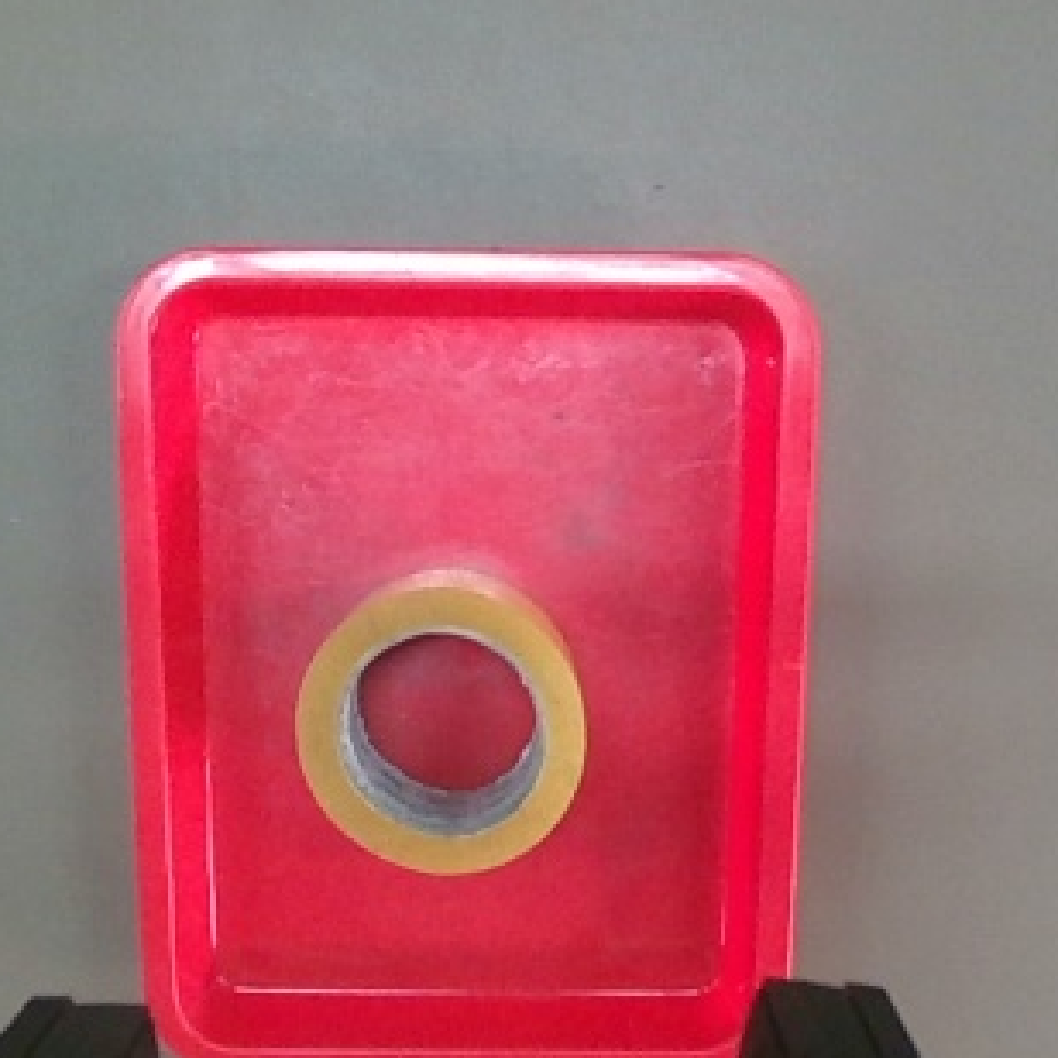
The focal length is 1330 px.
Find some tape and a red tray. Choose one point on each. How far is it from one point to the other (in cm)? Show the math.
Tape: at (431, 829), depth ≈ 52.0 cm
Red tray: at (544, 455), depth ≈ 53.4 cm
Gap across the image ≈ 15.4 cm
Depth gap = 53.4 - 52.0 = 1.4 cm
Total distance = √(gap across the image² + depth gap²) = √(15.4² + 1.4²) = 15.5 cm
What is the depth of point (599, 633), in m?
0.55
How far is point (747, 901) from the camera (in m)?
0.55
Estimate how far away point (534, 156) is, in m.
0.52
